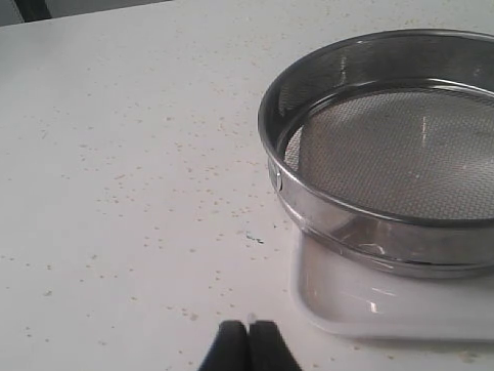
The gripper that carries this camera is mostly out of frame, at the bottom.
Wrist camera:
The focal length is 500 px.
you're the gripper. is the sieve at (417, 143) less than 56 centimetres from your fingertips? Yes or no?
Yes.
